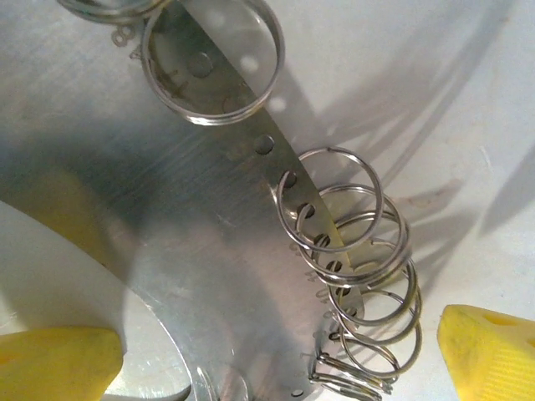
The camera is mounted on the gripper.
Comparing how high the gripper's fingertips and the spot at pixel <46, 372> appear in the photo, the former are higher.
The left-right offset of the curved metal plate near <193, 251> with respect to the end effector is 2 cm left.
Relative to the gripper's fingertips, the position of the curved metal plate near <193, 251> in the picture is higher.
